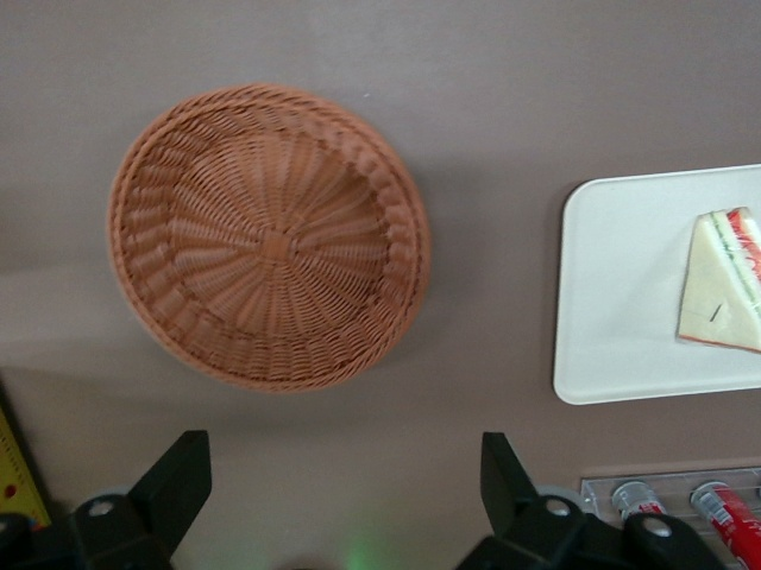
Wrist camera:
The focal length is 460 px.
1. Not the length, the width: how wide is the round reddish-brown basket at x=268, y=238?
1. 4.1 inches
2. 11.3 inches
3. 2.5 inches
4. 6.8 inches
2.
